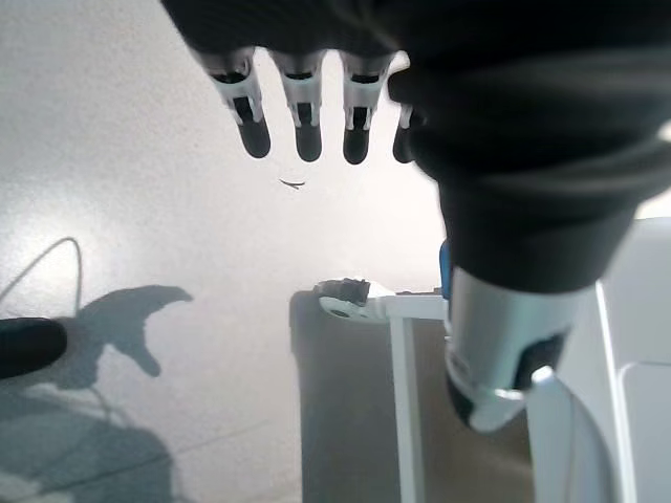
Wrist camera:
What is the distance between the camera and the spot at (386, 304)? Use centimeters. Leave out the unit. 53.8
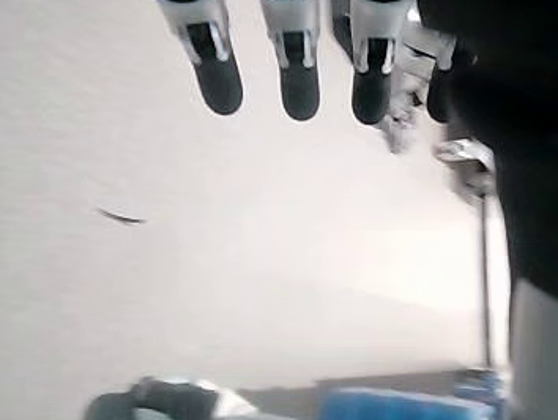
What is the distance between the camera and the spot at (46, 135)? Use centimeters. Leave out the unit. 63.0
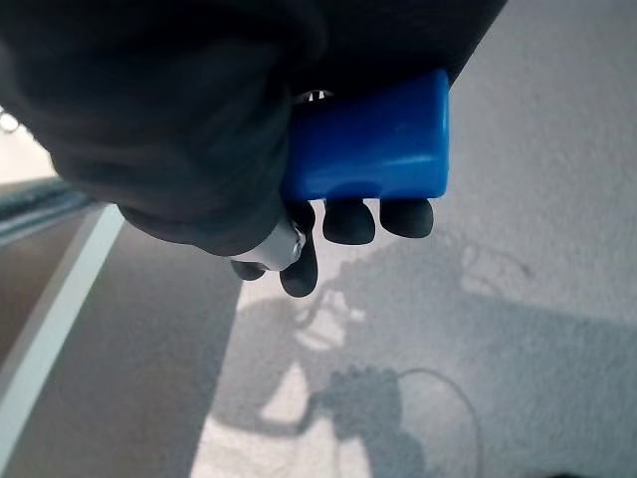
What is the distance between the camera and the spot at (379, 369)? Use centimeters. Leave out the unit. 40.8
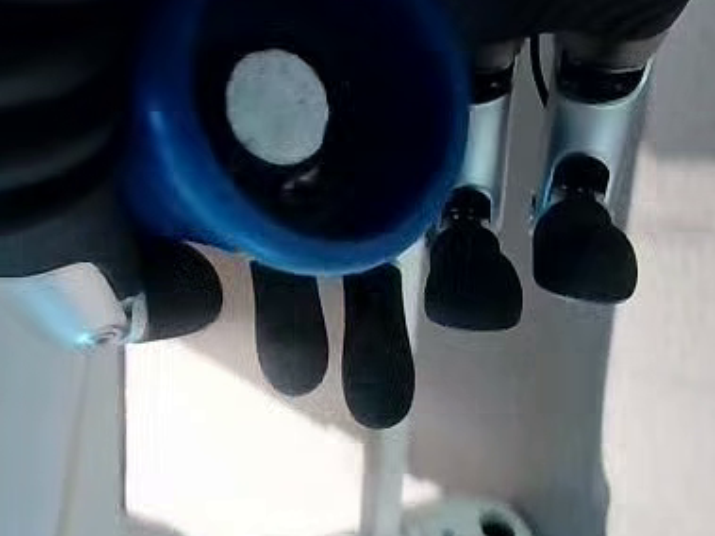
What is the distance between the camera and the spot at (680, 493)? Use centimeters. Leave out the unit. 47.7
